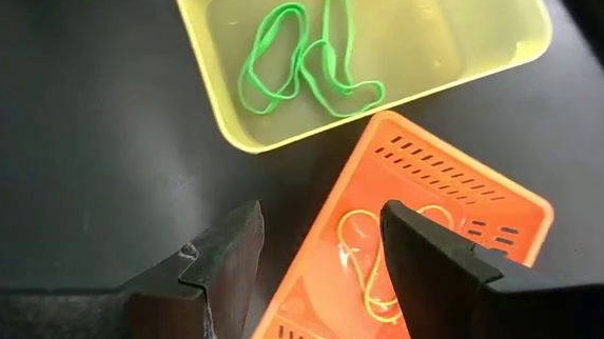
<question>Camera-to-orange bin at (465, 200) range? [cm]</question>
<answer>About 23.4 centimetres.</answer>
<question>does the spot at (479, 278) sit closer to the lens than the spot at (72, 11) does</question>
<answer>Yes.</answer>
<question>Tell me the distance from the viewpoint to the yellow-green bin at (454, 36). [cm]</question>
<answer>About 24.5 centimetres.</answer>
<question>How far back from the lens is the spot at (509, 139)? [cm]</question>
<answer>About 25.7 centimetres.</answer>
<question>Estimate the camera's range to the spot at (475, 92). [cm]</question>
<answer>About 25.7 centimetres.</answer>
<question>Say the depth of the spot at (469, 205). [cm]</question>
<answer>About 23.7 centimetres.</answer>
